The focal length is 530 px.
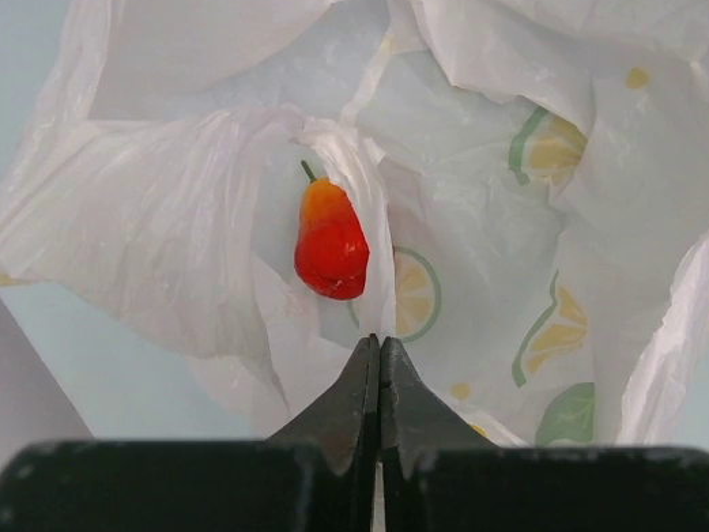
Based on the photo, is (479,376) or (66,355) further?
(66,355)

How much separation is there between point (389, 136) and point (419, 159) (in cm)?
2.5

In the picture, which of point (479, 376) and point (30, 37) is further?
point (30, 37)

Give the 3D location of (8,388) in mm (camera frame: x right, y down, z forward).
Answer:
(-301, 107, 473)

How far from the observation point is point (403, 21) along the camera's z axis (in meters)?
0.337

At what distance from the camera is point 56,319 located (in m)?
0.460

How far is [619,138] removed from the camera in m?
0.278

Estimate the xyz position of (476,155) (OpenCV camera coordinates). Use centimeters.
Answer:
(7.8, -6.9, 33.5)

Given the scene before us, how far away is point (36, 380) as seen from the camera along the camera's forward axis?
1.580 ft

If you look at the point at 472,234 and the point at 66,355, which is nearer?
the point at 472,234

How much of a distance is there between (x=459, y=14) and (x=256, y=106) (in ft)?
0.502

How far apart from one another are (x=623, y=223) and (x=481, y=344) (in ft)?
0.373

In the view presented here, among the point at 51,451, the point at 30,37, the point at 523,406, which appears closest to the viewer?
the point at 51,451

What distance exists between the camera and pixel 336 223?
33.2 cm

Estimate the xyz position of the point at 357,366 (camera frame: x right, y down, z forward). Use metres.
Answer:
(0.001, 0.023, 0.118)

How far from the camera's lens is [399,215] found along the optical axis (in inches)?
13.81

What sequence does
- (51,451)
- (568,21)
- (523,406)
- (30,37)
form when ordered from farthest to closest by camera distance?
(30,37) > (523,406) > (568,21) > (51,451)

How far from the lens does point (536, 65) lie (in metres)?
0.293

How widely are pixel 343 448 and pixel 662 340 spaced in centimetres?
12.9

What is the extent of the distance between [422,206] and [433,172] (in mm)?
23

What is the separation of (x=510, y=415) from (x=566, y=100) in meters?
0.188

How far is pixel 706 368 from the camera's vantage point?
0.297 metres

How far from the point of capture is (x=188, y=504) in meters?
0.032
